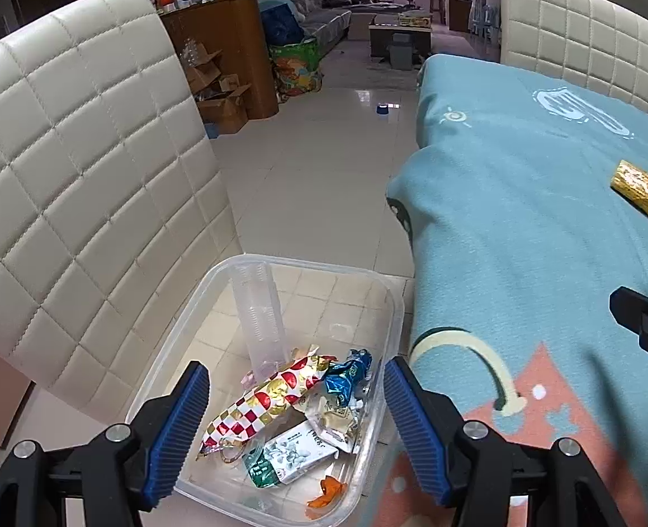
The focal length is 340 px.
(1) Work out how much farther point 68,99 lies from the camera than point 448,264 does. Measure in millimetres. Answer in a sentence.
Solution: In this image, point 68,99 is behind point 448,264 by roughly 66 millimeters.
(2) What is the distance between the camera and point 47,259? Measure in millimetres. Answer in a sentence.
Solution: The camera is separated from point 47,259 by 251 millimeters.
(3) If I'm looking through this camera, how far away is point 279,101? Measure in millimetres. Answer in a sentence.
Solution: The depth of point 279,101 is 2253 millimeters.
(4) Work out how much farther point 240,292 lies from the camera than point 411,447 does. Measure in millimetres. Answer in a sentence.
Solution: Behind point 411,447, at a greater camera distance, sits point 240,292, by 304 millimeters.
